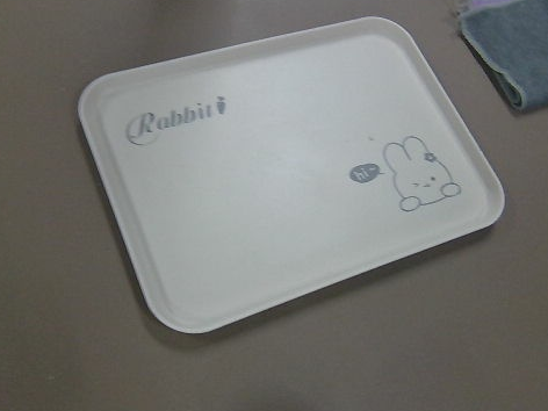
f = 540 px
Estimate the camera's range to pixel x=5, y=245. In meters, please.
0.371 m
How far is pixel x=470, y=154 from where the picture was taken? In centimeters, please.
46.6 cm
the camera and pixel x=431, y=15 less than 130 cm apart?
Yes
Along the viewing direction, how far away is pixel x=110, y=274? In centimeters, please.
37.5 cm
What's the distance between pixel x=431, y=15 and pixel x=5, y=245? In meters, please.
0.431 m
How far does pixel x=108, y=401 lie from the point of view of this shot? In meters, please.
0.341 m
